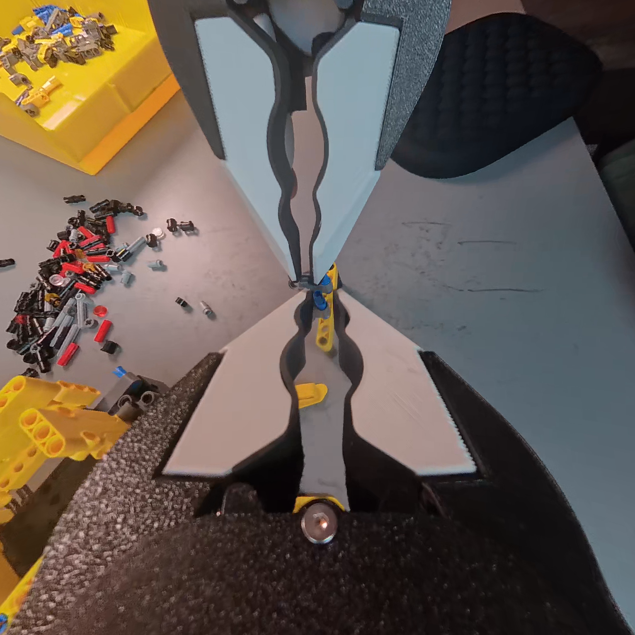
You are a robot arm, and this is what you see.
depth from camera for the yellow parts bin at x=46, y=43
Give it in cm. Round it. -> 36 centimeters
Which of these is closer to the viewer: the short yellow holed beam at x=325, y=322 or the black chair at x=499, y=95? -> the short yellow holed beam
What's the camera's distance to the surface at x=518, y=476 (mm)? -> 61 millimeters
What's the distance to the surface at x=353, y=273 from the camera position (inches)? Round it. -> 8 inches
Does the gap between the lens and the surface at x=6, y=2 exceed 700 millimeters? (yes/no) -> no
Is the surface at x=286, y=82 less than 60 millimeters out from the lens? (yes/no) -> no
